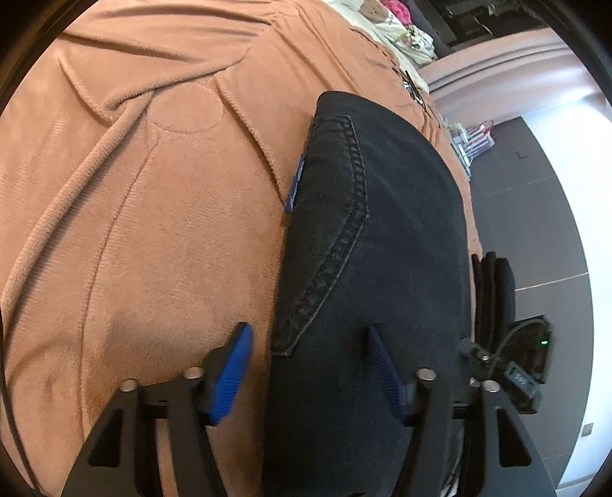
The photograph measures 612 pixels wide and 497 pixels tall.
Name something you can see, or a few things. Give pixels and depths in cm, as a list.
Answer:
- rust-orange plush blanket [153, 191]: 9.0 cm
- small blue tag [295, 184]: 13.7 cm

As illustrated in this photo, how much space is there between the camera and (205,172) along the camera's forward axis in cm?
10.9

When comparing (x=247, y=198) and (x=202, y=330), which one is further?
(x=247, y=198)

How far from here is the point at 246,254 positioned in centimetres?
11.6

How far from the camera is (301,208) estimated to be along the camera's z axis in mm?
126

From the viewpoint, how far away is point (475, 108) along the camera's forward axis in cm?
103.5

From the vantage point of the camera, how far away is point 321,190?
0.13 m

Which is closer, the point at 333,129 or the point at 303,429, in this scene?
the point at 303,429

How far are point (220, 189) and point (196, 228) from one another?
0.086 ft

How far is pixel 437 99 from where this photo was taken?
109.4 centimetres

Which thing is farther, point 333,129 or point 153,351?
point 333,129

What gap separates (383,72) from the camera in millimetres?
344

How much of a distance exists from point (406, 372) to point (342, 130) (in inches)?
5.69

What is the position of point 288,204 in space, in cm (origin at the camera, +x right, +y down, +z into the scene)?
(-1.1, -3.5, 13.4)

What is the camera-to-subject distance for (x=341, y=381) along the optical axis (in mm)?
102

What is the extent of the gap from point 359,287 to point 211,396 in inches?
3.36

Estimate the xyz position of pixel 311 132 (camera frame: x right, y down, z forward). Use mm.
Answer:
(3, -94, 150)
